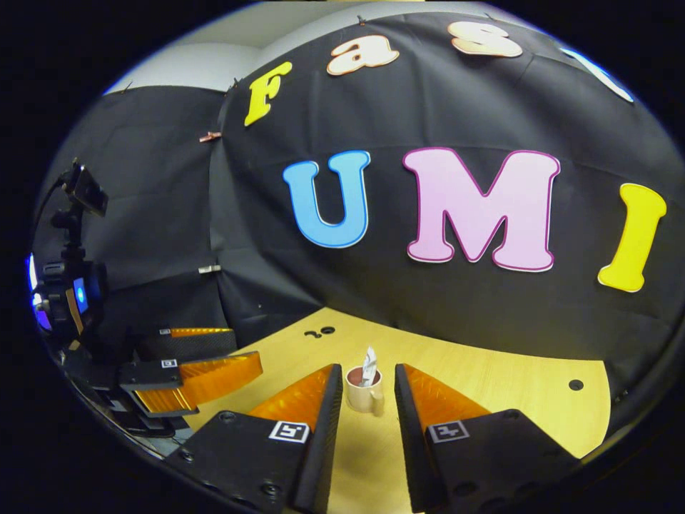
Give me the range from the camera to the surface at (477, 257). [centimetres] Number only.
46.0
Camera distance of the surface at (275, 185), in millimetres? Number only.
764
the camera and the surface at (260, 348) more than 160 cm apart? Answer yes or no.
no
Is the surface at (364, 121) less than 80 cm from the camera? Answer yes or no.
yes
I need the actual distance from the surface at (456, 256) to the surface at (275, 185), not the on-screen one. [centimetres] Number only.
64.5
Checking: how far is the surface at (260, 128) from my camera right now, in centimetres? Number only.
72.0
